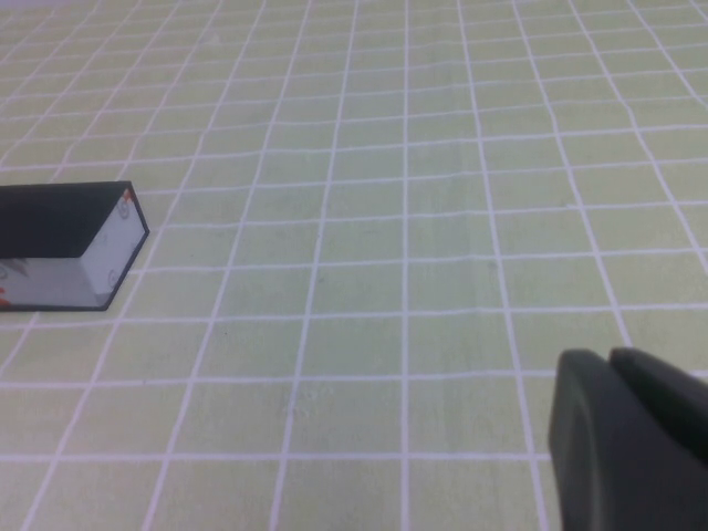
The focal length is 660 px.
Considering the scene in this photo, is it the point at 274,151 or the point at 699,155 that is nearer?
the point at 699,155

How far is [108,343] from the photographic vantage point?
0.326 metres

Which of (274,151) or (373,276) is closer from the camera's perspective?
(373,276)

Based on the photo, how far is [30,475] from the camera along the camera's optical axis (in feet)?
0.894

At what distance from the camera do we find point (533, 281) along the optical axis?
32.8 centimetres

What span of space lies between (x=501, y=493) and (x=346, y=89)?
0.345m

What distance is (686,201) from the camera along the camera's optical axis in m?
0.363

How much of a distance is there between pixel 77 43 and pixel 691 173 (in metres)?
0.538

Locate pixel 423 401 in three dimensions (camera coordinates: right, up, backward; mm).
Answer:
(33, -54, -281)

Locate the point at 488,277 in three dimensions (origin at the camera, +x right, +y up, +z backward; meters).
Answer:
(0.072, -0.002, -0.334)

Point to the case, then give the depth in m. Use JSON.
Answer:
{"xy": [69, 245], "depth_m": 0.326}

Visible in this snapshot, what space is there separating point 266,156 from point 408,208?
0.114 meters

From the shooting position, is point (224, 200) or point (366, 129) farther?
point (366, 129)

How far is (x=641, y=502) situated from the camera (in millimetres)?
72

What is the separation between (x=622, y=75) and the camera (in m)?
0.475

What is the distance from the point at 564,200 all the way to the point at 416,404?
6.43 inches

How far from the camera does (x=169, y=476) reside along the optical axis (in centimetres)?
26.5

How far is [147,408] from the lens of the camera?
11.51 inches
